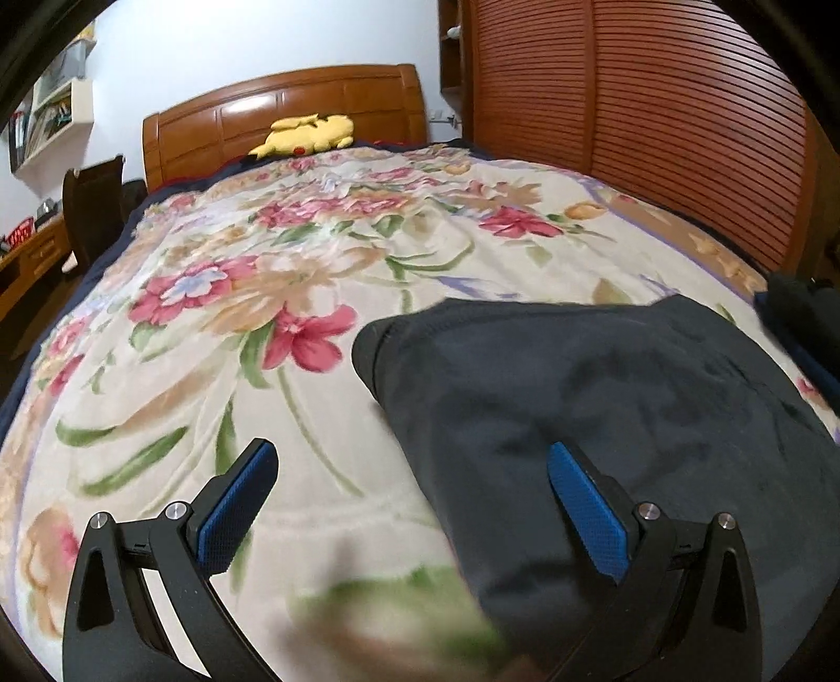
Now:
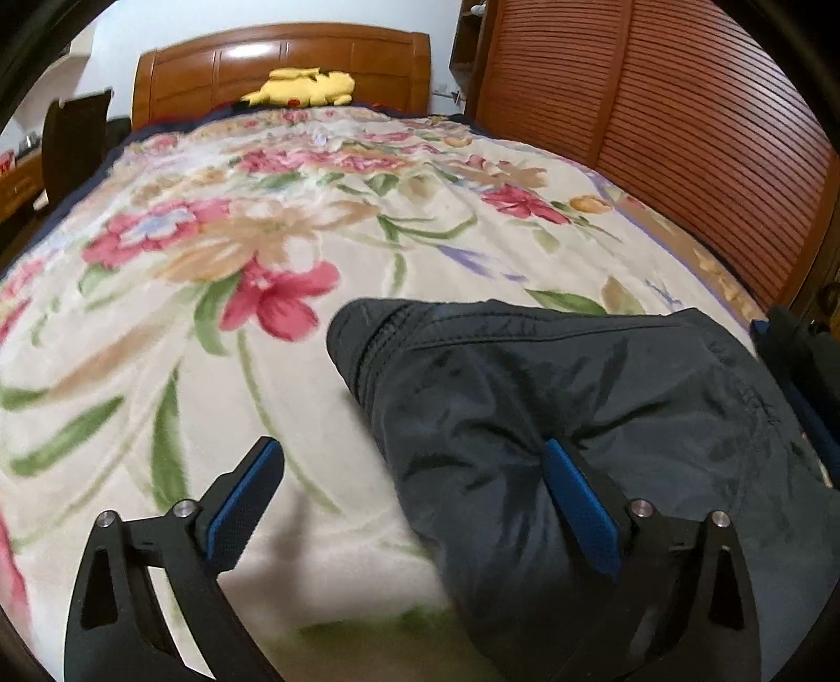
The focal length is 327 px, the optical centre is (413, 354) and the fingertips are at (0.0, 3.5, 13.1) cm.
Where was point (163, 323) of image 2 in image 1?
[214, 368]
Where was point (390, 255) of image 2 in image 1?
[397, 292]
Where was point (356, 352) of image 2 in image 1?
[370, 360]
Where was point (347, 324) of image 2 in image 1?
[361, 338]
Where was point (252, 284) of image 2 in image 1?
[285, 330]
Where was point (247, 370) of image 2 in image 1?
[287, 397]
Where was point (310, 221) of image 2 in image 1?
[328, 270]
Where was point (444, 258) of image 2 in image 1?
[444, 288]
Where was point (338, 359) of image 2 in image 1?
[361, 371]
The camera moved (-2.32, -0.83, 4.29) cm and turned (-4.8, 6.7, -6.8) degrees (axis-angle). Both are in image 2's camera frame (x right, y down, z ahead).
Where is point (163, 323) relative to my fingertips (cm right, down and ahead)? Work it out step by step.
In image 1: (214, 368)
Lens distortion: too large to triangulate
Estimated depth ~ 17.0 cm
Right of the camera ~ -16.7 cm
Down from the camera ~ -2.0 cm
Offset = (right, down, depth) - fingertips = (-16.7, -2.0, 17.0) - (0.0, 3.5, 13.1) = (-16.7, -5.5, 3.9) cm
Is that point where the fingertips would close? no
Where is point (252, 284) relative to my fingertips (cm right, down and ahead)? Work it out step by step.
In image 1: (285, 330)
Lens distortion: too large to triangulate
Estimated depth ~ 20.8 cm
Right of the camera ~ -11.4 cm
Down from the camera ~ -4.9 cm
Offset = (right, down, depth) - fingertips = (-11.4, -4.9, 20.8) - (0.0, 3.5, 13.1) = (-11.4, -8.4, 7.7) cm
Is that point where the fingertips would close? no
